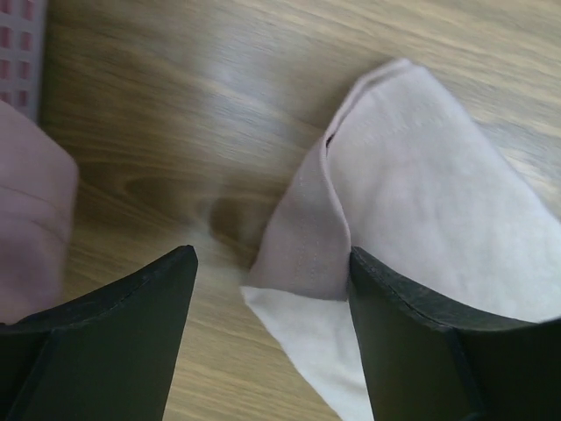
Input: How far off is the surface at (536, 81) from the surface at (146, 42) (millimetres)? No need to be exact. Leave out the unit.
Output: 160
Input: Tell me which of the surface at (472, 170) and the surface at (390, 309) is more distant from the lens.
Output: surface at (472, 170)
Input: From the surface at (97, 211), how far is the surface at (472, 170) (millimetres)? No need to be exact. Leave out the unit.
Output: 175
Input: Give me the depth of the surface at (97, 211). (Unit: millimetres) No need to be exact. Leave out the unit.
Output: 167
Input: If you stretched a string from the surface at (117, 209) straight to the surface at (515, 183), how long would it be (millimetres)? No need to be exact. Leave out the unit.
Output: 184
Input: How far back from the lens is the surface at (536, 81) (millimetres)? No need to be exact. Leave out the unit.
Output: 137
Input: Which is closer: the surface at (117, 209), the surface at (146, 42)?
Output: surface at (146, 42)
